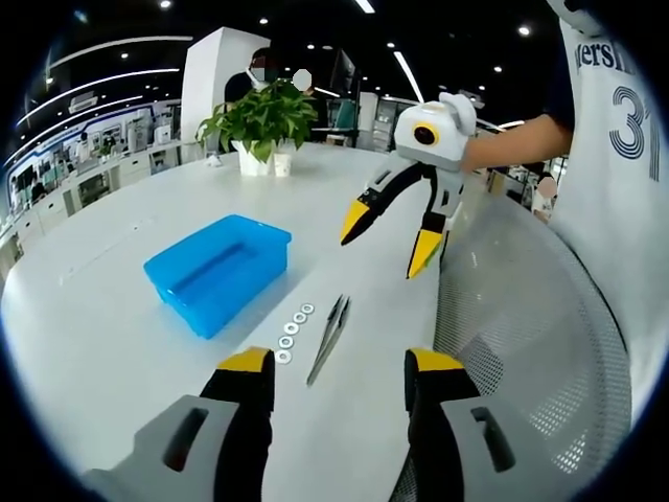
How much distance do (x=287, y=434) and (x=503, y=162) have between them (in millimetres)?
417

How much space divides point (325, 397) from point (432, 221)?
0.618 ft

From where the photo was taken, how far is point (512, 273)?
8.47 inches

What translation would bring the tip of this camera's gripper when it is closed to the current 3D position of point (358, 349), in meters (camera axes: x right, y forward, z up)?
(0.017, 0.092, -0.038)

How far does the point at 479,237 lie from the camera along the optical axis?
0.315 metres

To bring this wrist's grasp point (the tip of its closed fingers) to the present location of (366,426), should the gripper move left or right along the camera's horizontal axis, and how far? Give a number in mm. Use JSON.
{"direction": "right", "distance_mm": 20}

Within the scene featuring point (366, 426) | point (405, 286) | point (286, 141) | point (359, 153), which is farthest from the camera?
point (359, 153)

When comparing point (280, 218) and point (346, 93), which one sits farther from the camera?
point (346, 93)

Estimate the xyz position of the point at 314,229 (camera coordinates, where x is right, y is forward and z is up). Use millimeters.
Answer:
(-45, 412, 46)

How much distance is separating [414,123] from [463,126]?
53 millimetres

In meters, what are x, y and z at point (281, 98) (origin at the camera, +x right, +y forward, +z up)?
(-0.182, 0.571, 0.501)

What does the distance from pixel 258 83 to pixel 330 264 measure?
1.514 metres

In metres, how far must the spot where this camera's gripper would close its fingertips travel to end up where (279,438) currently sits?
0.099

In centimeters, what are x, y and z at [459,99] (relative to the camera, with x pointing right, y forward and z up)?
(12.9, 16.5, 16.3)

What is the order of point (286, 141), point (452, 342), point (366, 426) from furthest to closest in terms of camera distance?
point (286, 141)
point (452, 342)
point (366, 426)

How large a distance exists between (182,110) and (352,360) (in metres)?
3.815

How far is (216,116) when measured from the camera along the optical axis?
1.781ft

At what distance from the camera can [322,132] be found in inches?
68.10

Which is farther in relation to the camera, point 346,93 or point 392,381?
point 346,93

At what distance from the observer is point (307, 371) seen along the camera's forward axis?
0.182m

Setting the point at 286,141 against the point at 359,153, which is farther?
the point at 359,153

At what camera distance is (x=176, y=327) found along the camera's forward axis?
189mm

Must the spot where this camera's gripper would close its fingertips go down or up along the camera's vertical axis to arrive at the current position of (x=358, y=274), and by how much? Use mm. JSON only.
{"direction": "up", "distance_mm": 29}

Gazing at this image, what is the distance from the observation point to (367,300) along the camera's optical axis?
27.0cm

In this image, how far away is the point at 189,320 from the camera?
0.552 feet

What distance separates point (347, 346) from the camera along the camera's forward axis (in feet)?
0.691

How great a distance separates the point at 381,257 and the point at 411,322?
13.5cm
